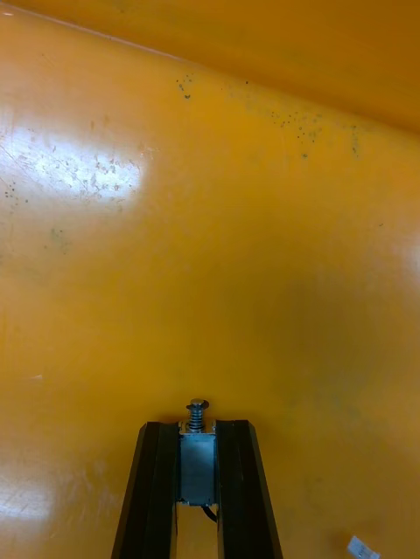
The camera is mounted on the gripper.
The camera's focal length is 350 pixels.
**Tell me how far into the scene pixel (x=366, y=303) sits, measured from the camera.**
10.5 centimeters

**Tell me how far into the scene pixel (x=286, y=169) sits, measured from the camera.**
10.1 centimeters

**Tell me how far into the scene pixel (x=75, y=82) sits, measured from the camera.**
9.5 centimeters

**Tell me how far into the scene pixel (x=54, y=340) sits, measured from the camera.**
10.1 centimeters

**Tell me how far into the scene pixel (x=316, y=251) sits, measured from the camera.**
10.3 centimeters

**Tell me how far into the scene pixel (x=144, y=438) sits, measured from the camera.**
9.3 centimeters

